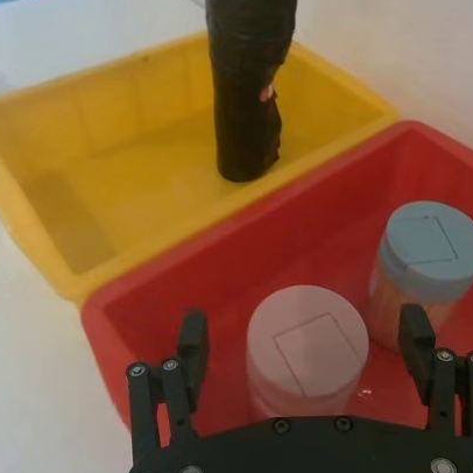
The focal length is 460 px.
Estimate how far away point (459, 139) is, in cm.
36.4
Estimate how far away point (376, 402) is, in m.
0.253
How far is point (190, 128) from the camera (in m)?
0.398
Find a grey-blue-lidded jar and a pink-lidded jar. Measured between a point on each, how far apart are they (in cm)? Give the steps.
Grey-blue-lidded jar: at (429, 248), depth ~ 22.2 cm
Pink-lidded jar: at (306, 350), depth ~ 18.5 cm
Offset across the image ~ 7.2 cm
Depth offset = 22.2 - 18.5 = 3.7 cm
Straight-line distance = sqrt(offset across the image**2 + depth offset**2) = sqrt(7.2**2 + 3.7**2) = 8.1 cm
